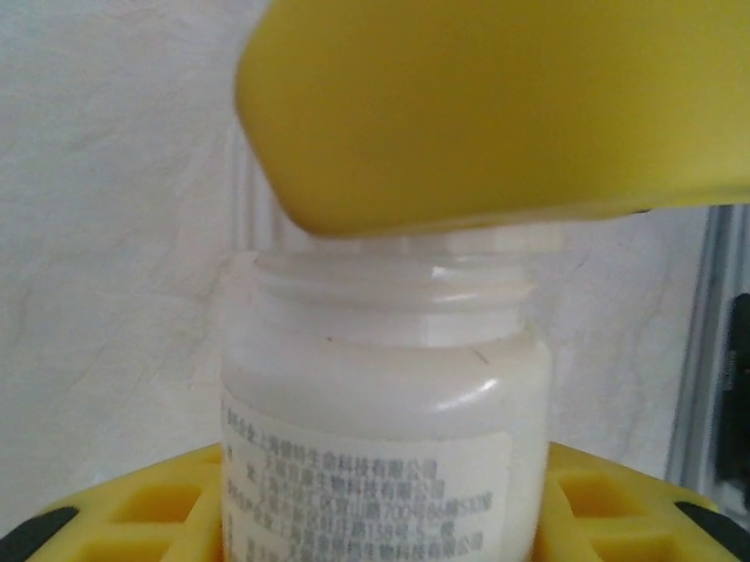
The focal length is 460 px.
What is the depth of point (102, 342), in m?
0.29
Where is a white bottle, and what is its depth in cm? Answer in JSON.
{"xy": [387, 399], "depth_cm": 4.8}
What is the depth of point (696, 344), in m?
0.42
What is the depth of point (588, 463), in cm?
6.7
